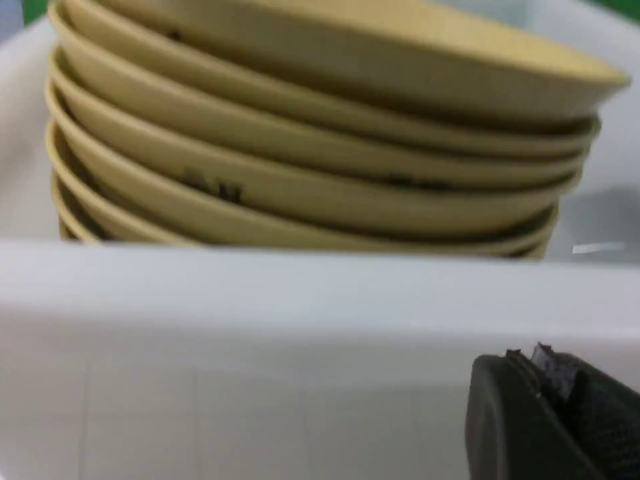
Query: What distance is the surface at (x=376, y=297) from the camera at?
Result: Around 14.4 centimeters.
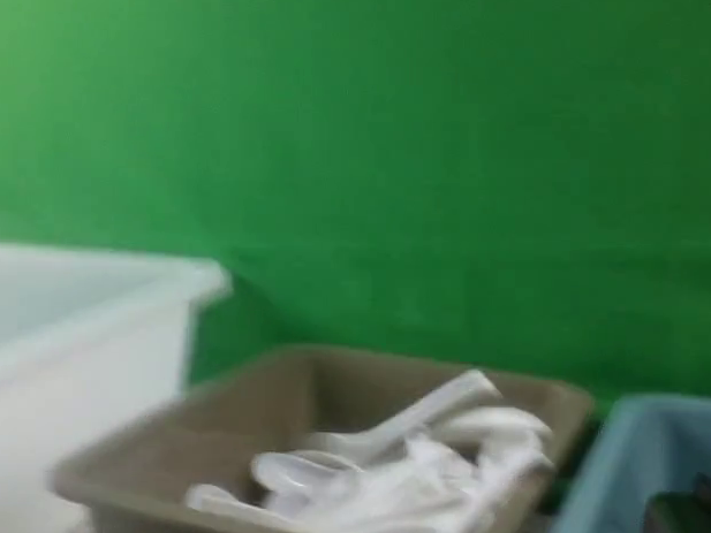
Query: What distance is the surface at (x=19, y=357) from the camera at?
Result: Around 54.8 centimeters.
